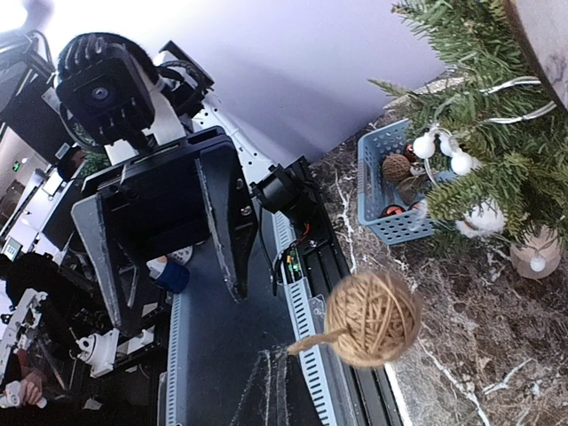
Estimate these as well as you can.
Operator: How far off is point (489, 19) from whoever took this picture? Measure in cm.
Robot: Point (489, 19) sits about 11.2 cm away.
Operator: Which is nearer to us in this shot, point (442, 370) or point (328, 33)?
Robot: point (442, 370)
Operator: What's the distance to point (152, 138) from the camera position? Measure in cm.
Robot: Depth: 17.9 cm.
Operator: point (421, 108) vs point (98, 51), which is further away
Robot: Farther: point (421, 108)
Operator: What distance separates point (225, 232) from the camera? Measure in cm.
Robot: Estimated at 14.7 cm.
